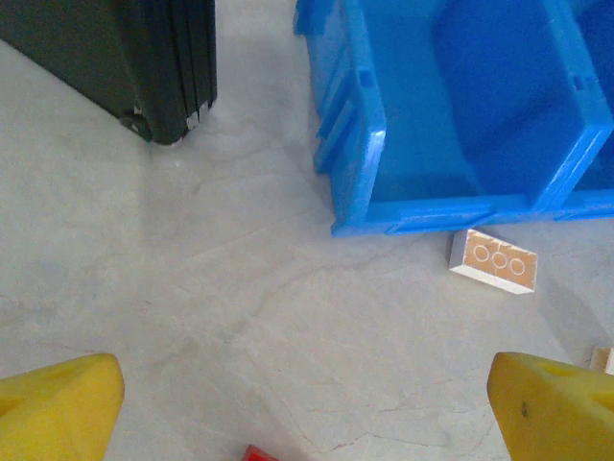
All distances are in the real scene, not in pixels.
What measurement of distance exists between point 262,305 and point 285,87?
0.18 metres

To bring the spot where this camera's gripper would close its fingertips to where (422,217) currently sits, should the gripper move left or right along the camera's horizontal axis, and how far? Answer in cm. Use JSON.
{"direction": "right", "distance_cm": 8.1}

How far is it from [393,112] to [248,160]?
0.14m

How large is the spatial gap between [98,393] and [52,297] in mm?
198

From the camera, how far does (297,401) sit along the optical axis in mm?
255

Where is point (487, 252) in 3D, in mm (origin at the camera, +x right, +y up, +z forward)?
(146, -16, 293)

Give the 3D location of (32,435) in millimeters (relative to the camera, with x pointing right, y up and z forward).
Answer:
(-46, -35, 64)

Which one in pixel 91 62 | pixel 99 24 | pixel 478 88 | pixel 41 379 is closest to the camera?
pixel 41 379

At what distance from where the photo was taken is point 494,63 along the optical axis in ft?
0.98

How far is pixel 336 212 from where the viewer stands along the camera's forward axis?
30.0cm

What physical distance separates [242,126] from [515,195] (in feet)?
0.70

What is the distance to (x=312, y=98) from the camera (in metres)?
0.33

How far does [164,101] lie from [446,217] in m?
0.20

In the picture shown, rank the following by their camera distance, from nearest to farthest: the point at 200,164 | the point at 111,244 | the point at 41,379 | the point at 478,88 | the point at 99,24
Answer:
1. the point at 41,379
2. the point at 99,24
3. the point at 111,244
4. the point at 200,164
5. the point at 478,88

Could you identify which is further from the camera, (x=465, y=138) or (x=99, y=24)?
(x=465, y=138)

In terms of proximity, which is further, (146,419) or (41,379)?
(146,419)

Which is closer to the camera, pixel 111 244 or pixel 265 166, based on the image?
pixel 111 244

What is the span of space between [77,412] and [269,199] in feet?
0.74

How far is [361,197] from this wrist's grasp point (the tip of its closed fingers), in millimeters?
149

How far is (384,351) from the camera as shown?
276 mm

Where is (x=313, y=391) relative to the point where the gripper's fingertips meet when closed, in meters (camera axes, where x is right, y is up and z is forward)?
(0.007, -0.075, 0.166)

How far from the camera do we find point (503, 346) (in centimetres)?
29.6

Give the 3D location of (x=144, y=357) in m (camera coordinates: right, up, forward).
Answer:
(-0.102, -0.082, 0.244)

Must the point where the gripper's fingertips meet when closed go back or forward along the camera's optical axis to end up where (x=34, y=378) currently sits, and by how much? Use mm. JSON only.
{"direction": "back", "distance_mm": 17}

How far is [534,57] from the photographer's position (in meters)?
0.26

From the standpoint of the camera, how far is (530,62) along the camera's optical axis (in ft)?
0.87

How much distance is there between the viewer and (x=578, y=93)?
0.23 m
